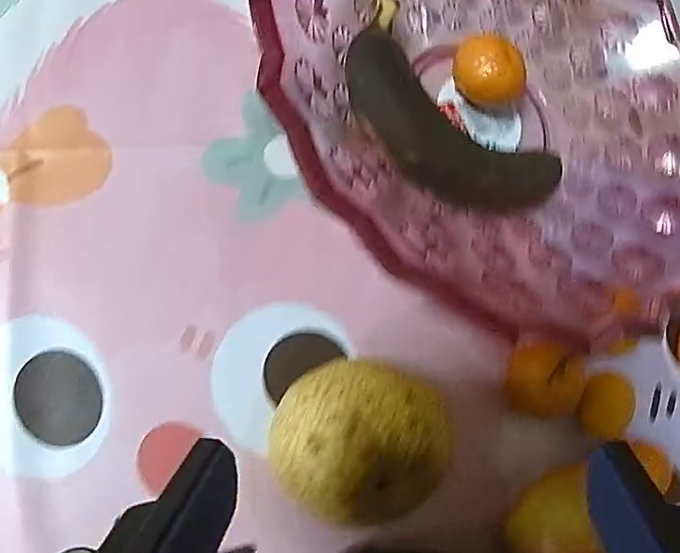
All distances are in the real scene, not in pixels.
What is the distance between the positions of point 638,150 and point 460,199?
0.129 m

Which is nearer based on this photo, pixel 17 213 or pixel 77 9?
pixel 17 213

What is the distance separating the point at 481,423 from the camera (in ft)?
0.896

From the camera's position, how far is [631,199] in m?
0.297

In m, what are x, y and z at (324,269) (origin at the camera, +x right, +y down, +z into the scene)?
(-0.007, -0.003, 0.269)

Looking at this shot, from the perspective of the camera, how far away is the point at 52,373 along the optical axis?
224 mm

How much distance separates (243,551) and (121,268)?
0.133 metres

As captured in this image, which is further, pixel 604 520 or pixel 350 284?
pixel 350 284

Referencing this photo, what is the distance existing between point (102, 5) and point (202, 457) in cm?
26.0

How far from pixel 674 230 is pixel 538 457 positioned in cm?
14.3

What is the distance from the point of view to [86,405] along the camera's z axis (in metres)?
0.226

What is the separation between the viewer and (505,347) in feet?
0.938

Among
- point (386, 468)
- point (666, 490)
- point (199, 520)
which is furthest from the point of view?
point (666, 490)

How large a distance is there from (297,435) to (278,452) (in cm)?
1.3

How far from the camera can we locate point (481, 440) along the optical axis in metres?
0.271

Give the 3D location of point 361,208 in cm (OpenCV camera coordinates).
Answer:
(0.7, -2.4, 20.6)

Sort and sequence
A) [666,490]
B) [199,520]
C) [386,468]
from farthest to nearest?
[666,490] > [386,468] > [199,520]

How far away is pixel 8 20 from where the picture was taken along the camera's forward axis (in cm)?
24.9

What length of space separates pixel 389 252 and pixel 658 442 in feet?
0.748

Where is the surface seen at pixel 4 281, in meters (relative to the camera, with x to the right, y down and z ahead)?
(-0.149, 0.001, 0.226)

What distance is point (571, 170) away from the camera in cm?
31.7

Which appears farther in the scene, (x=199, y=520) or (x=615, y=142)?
(x=615, y=142)

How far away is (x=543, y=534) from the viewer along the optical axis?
0.219 meters
